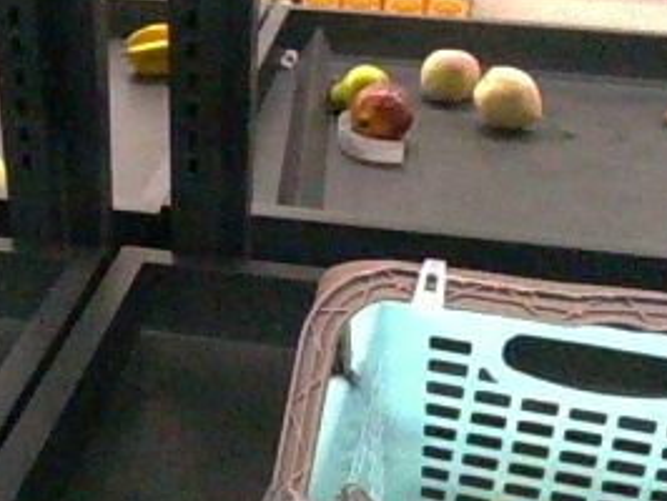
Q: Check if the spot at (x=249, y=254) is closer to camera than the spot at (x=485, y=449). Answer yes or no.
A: No.
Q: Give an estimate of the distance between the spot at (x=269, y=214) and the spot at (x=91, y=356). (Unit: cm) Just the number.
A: 26.2
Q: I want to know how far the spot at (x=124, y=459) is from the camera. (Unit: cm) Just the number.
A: 71.5
